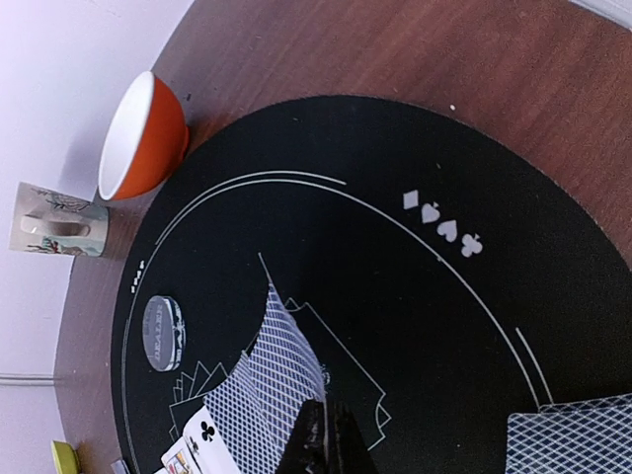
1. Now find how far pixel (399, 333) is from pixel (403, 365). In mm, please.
14
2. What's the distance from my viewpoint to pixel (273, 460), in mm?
152
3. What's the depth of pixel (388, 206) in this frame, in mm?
142
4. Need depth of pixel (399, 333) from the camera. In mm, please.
129
